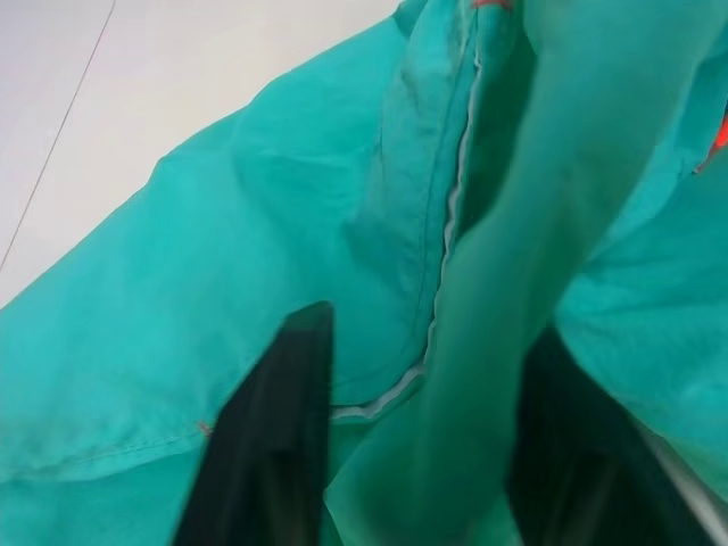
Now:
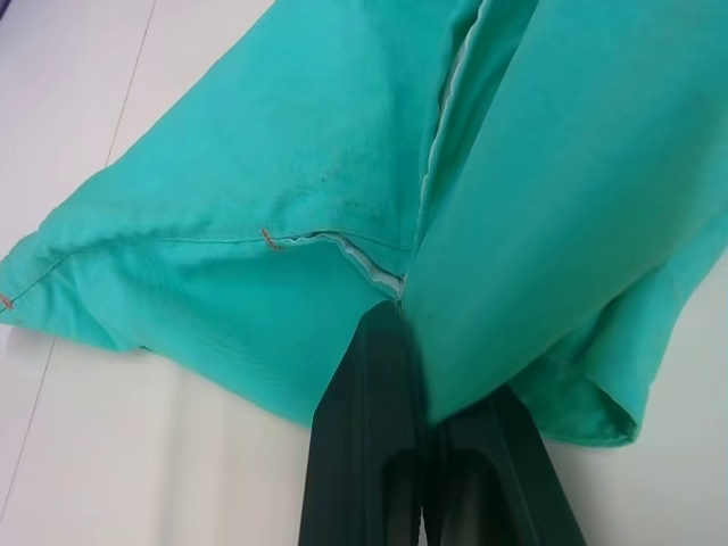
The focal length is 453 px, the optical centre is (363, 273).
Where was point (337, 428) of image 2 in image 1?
on the gripper
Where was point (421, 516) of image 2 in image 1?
on the gripper
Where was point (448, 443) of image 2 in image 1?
on the gripper
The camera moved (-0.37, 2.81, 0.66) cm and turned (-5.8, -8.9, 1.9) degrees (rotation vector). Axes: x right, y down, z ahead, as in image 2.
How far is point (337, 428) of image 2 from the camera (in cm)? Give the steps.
Same point in image 1: it moves with the camera, so can't triangulate
Depth by eye ≈ 6.1 cm
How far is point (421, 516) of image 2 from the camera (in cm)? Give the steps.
Same point in image 1: it moves with the camera, so can't triangulate
Depth by eye ≈ 6.4 cm
